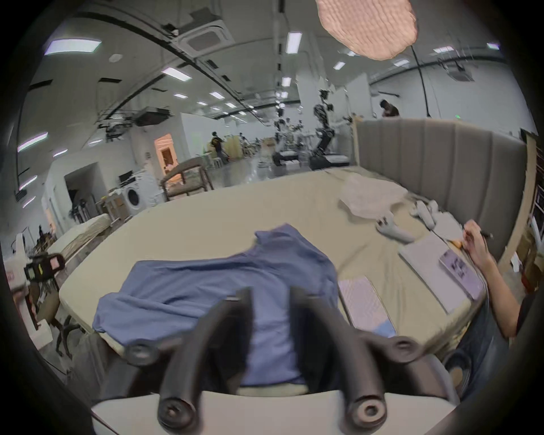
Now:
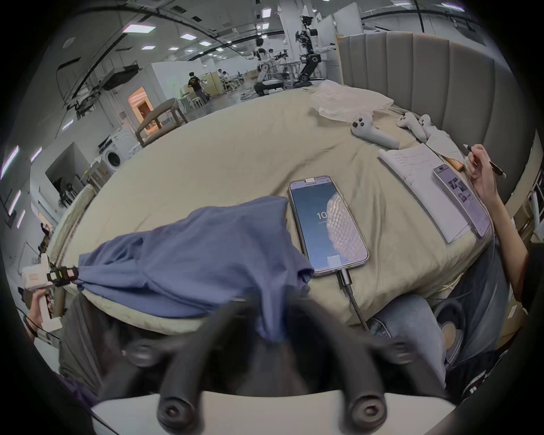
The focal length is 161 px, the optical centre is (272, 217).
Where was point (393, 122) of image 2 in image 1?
[407, 211]
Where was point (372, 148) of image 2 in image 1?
[394, 244]
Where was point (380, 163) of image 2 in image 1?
[400, 258]
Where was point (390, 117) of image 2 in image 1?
[404, 206]
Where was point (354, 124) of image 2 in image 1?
[379, 222]
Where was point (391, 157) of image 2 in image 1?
[408, 253]
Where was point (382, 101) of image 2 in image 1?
[399, 193]
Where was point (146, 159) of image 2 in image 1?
[176, 218]
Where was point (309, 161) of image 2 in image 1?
[348, 261]
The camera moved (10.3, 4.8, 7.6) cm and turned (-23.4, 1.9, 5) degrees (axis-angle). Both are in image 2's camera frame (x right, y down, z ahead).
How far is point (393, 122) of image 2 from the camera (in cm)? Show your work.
In image 1: (407, 211)
Lens distortion: too large to triangulate
Depth ≈ 35.4 cm
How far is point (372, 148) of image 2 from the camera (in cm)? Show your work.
In image 1: (394, 244)
Lens distortion: too large to triangulate
Depth ≈ 28.3 cm
